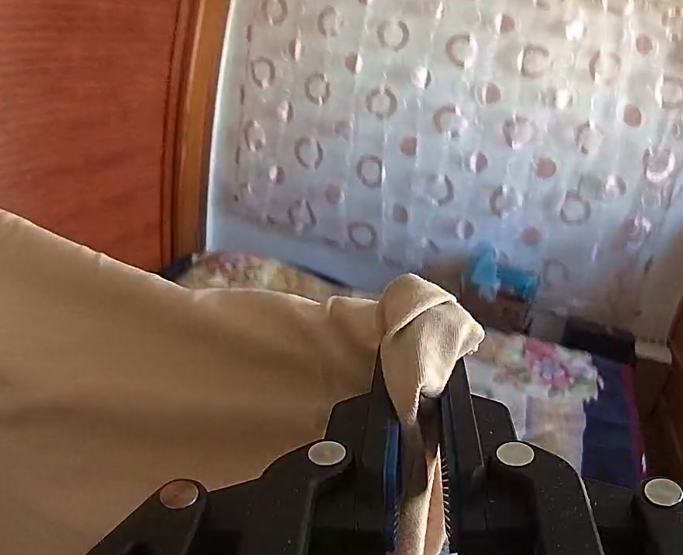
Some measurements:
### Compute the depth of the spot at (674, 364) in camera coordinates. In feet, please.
5.7

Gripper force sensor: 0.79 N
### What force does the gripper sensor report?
0.79 N

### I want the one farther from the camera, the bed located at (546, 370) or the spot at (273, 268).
spot at (273, 268)

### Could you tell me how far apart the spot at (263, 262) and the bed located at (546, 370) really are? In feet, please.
3.2

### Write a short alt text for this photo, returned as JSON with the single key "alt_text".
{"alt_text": "A black gripper pinching beige fabric in a room with a patterned curtain in the background"}

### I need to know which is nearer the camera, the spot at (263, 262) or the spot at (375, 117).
spot at (263, 262)

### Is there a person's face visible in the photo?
No, there is no face visible in the photo.

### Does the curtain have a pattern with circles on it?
Yes, the curtain is patterned with rings and dots.

